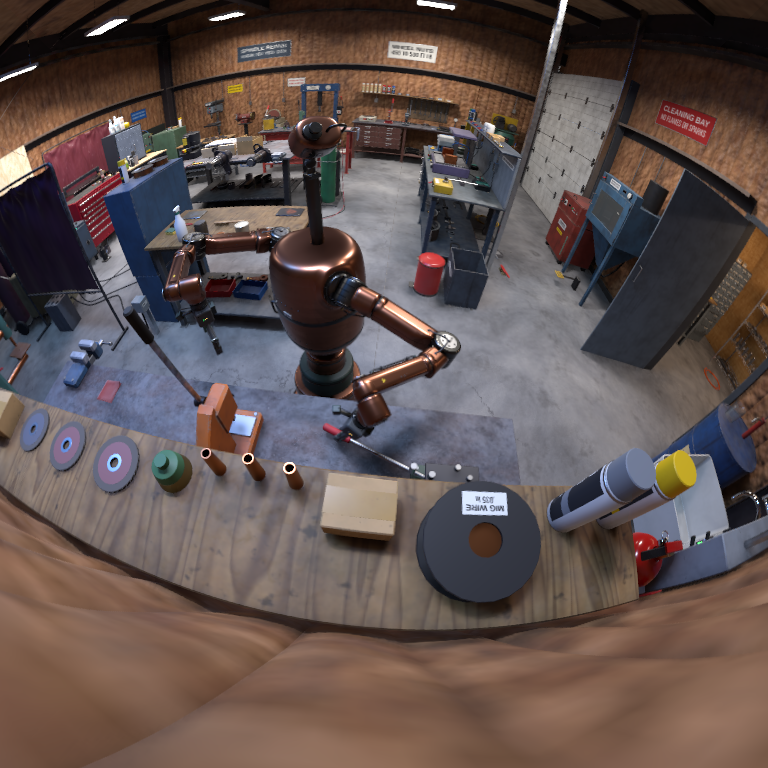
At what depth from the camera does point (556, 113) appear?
4.064 m

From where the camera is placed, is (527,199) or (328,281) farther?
(527,199)

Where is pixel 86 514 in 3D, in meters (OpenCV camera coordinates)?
(-0.533, 0.234, 0.379)

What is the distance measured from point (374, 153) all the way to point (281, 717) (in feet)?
27.563

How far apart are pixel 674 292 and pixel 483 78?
6336 mm

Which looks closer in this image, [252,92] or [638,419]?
[638,419]

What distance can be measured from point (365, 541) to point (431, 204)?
120.50 inches

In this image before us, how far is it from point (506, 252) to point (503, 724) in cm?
450.4

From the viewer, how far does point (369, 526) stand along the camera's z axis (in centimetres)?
40.8

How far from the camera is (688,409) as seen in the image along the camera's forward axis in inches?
101.99

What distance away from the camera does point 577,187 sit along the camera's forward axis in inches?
151.13

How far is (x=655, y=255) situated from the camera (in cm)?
187.1

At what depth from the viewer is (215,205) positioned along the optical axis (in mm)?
4198

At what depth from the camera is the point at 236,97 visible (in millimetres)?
5084

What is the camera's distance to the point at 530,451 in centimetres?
216.9

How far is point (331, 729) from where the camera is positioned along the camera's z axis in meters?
0.077

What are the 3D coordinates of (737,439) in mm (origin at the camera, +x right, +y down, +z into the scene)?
(2496, 392, 1306)

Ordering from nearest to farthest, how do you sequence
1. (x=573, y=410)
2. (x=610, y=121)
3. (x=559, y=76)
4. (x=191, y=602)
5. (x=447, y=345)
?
1. (x=191, y=602)
2. (x=447, y=345)
3. (x=573, y=410)
4. (x=610, y=121)
5. (x=559, y=76)

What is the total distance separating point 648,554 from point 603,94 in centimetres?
569.4

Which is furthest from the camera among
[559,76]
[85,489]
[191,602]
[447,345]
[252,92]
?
[252,92]

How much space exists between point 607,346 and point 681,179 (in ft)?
5.917

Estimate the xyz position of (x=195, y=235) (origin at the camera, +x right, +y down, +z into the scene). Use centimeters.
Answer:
(-75.6, -59.5, 106.8)

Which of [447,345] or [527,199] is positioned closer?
[447,345]
